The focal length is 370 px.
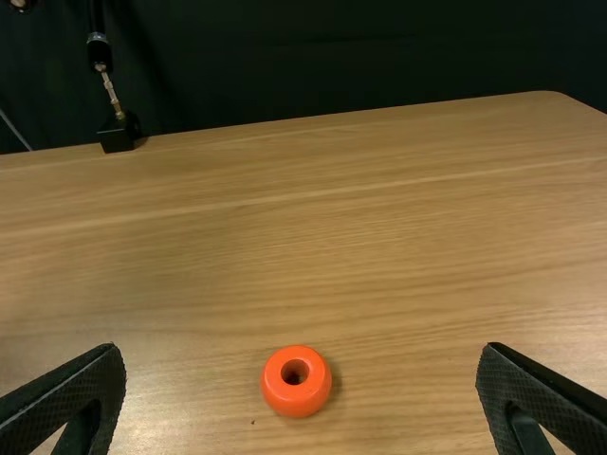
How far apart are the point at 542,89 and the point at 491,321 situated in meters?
0.590

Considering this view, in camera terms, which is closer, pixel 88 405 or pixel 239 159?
pixel 88 405

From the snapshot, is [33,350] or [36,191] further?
[36,191]

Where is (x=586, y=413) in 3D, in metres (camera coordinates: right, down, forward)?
(0.047, 0.030, 0.059)

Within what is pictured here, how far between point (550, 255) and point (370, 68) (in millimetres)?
456

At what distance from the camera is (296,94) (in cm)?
66.5

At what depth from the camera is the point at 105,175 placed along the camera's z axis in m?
0.499

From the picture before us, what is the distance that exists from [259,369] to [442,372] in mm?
120

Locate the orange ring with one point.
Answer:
(274,385)

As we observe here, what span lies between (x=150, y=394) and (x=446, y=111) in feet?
1.785

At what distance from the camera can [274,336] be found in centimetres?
26.9

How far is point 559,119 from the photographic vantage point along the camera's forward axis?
50.7 centimetres

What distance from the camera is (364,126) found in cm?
54.4

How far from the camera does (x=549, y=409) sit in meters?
0.067

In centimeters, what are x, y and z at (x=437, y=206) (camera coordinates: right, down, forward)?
(14.3, -2.3, 37.5)

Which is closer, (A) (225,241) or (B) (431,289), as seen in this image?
(B) (431,289)

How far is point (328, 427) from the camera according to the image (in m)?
0.215

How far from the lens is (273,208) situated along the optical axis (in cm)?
40.0
